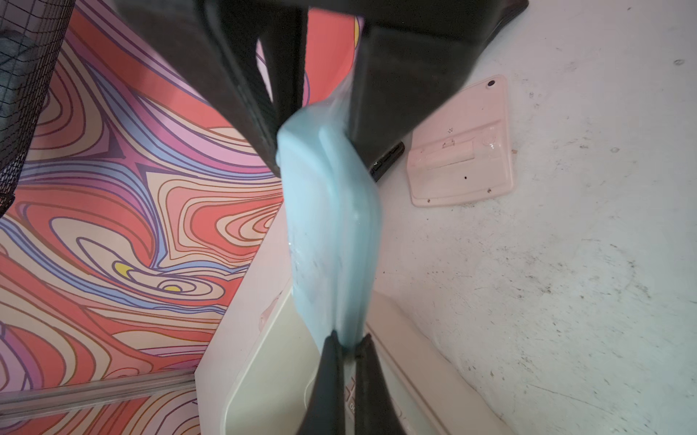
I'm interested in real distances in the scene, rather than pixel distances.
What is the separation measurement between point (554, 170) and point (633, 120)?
0.064 m

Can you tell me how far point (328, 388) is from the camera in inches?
2.71

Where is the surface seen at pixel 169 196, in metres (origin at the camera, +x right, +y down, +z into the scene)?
(-0.359, -0.032, 0.484)

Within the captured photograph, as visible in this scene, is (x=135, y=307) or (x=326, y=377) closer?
(x=326, y=377)

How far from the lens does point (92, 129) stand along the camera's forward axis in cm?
38.7

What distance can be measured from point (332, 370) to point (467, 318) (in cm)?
23.3

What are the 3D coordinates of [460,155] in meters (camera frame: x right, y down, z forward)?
(0.140, -0.069, 0.310)

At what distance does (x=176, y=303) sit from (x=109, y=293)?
0.410 feet

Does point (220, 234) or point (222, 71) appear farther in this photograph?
point (220, 234)

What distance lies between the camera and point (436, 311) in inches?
11.15

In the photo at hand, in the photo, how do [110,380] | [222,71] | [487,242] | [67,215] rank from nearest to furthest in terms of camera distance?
[222,71] < [487,242] < [67,215] < [110,380]

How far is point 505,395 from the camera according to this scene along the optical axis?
0.224 meters

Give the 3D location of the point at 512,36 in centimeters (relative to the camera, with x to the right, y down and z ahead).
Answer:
(20.0, -20.4, 30.0)

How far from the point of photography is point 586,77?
24.0 cm

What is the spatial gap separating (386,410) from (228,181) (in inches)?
21.76

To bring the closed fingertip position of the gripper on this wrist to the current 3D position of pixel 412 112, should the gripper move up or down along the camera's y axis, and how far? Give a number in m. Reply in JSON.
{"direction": "up", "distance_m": 0.073}

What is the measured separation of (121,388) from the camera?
0.580 metres

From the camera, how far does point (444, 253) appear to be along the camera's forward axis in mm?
293

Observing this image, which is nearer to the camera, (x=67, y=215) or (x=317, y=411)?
(x=317, y=411)

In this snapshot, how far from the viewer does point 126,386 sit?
0.586 meters

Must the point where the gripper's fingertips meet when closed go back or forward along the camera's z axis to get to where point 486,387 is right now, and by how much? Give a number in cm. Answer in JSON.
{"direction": "forward", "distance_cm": 13.9}

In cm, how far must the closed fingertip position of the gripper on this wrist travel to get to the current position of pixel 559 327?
21.9

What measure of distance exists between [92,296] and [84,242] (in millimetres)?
119

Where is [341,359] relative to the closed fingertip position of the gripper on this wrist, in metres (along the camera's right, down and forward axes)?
(-0.003, -0.004, -0.011)

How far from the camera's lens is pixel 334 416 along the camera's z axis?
0.198ft

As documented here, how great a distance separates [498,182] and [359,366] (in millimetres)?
264

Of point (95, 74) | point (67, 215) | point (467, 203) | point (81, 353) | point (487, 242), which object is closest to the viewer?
point (487, 242)
